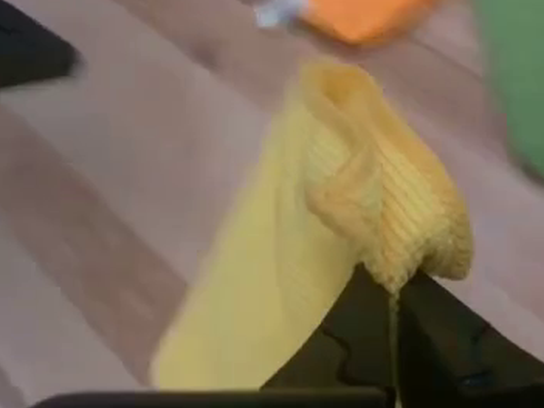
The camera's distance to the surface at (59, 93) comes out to 308 millimeters.
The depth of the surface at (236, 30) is 284 millimeters.
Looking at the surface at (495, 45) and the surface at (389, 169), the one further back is the surface at (495, 45).
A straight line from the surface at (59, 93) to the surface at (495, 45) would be 243 millimeters long.
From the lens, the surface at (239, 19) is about 286 millimeters away.
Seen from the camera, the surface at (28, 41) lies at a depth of 198 millimeters.
